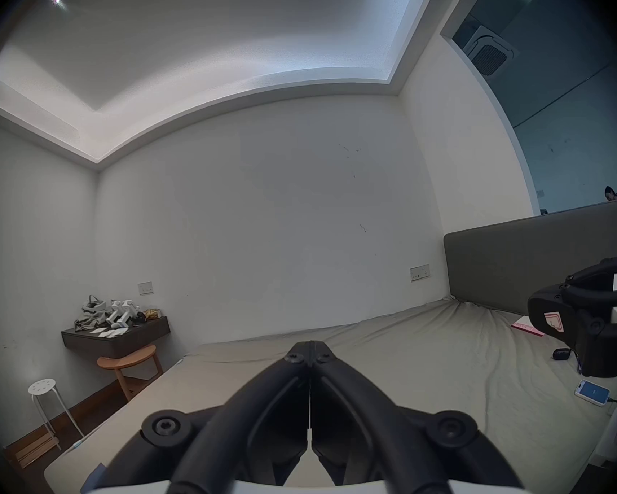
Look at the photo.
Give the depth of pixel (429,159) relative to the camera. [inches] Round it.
55 inches
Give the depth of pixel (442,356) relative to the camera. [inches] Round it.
26 inches
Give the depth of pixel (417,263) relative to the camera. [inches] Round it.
55 inches
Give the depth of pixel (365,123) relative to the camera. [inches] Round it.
58 inches
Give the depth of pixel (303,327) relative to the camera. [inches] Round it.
54 inches
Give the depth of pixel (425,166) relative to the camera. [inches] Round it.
58 inches
